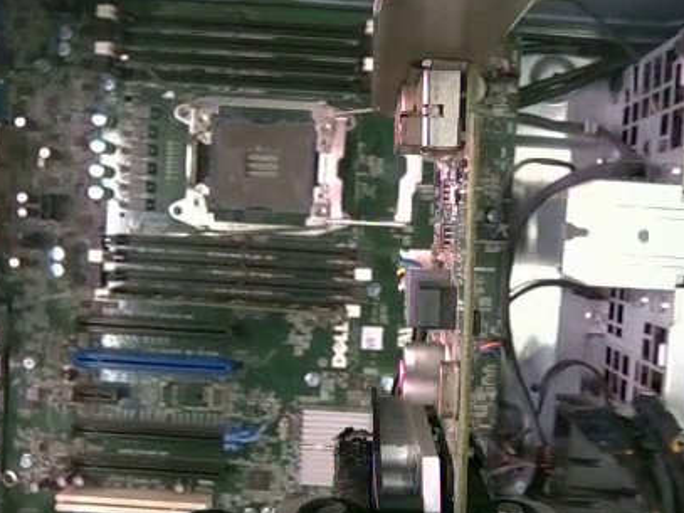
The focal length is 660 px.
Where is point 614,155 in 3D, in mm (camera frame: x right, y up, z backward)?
(159, 59, -378)

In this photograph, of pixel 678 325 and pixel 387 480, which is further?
pixel 678 325

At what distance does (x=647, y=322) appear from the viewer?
0.325 meters

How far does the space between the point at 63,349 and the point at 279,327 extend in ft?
0.418

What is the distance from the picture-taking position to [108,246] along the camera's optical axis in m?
0.382

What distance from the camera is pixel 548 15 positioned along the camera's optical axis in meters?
0.360

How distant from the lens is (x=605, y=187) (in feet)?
0.958

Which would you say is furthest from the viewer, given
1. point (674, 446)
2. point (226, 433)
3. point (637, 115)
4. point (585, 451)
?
point (226, 433)

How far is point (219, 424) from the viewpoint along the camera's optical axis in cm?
38.8

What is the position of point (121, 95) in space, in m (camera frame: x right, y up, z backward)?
(-0.125, 0.092, -0.383)

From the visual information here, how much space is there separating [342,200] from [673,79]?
0.595ft

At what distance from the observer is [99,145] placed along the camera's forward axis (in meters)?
0.379

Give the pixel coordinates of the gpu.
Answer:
(456, 322)

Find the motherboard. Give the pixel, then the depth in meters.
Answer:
(178, 352), 0.387 meters

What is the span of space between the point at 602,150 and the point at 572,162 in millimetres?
20

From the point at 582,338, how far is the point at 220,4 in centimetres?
28.7

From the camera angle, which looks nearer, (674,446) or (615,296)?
(674,446)

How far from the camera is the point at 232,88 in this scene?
0.380 meters

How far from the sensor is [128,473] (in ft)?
1.285
